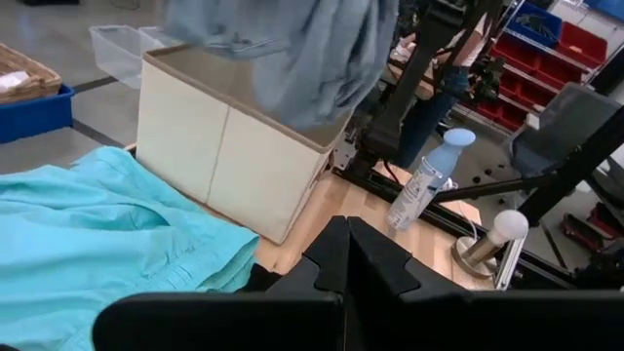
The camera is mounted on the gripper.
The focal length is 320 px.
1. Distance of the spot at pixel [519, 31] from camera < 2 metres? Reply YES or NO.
NO
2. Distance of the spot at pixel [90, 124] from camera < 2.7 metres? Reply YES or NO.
YES
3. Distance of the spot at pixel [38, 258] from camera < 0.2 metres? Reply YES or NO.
NO
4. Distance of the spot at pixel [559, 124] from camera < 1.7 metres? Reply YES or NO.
NO
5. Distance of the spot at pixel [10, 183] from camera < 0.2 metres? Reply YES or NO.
NO
